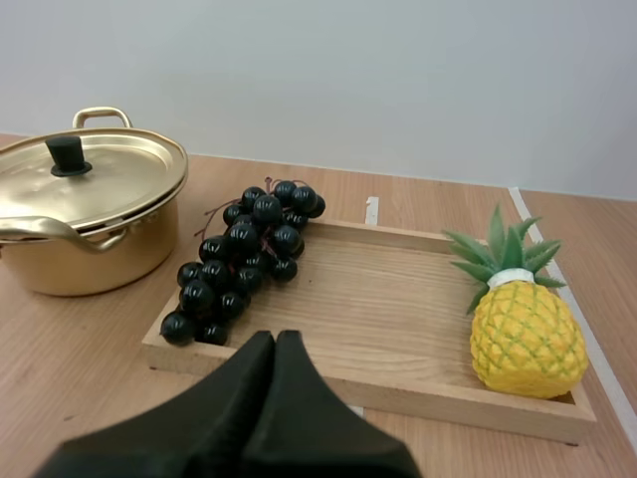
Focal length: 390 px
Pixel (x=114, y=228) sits 254 mm from the camera.
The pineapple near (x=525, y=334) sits 201 mm from the camera.
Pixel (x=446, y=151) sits 446 mm from the camera.
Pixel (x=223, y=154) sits 496 mm from the camera.
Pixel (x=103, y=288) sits 291 mm from the camera.
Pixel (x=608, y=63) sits 367 mm from the camera.
